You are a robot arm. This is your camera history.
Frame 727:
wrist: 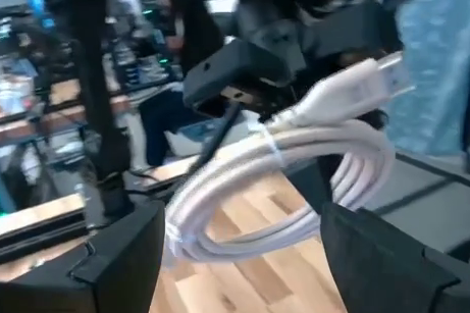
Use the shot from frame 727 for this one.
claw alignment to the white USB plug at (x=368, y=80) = 6 cm to the right and 4 cm up
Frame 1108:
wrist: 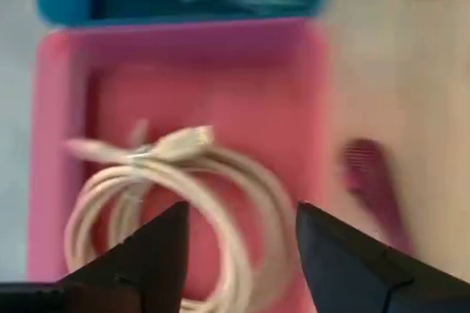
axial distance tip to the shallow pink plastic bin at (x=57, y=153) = 13 cm
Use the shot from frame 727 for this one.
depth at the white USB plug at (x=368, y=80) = 15 cm
